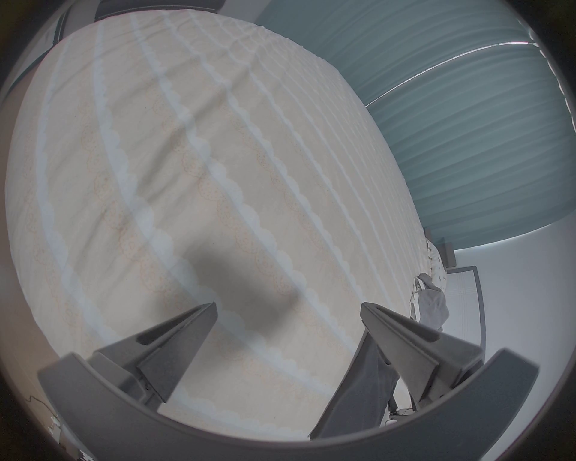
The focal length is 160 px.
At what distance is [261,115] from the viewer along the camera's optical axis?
0.610 ft

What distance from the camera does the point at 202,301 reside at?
10.4 centimetres

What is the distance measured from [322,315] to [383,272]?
0.225 meters

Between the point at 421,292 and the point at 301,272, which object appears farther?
the point at 421,292

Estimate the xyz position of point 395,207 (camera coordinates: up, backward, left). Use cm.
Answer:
(9.1, -52.2, -41.6)

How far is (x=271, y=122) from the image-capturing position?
19.6 centimetres

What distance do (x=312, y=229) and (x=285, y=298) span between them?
3.56 inches

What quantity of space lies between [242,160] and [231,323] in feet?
0.518

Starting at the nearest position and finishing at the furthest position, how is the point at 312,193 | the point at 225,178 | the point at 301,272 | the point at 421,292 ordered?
the point at 225,178, the point at 301,272, the point at 312,193, the point at 421,292

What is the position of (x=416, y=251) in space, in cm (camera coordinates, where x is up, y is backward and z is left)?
(-10.7, -64.8, -65.2)

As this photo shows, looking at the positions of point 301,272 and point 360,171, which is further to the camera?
point 360,171

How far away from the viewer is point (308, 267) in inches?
7.06

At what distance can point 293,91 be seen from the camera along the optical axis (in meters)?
0.260

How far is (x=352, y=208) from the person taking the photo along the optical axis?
279 millimetres

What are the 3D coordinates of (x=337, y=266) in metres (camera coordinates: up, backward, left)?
(-0.051, -0.213, -0.070)

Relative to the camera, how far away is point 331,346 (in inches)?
6.95

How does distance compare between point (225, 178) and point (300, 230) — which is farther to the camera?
point (300, 230)

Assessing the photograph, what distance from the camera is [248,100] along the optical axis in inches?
6.97

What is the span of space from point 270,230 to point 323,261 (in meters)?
0.085

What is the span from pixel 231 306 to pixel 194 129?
0.564 feet

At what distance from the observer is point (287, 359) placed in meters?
0.134

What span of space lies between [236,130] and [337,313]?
0.269 m

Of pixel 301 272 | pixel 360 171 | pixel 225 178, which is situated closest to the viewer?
pixel 225 178
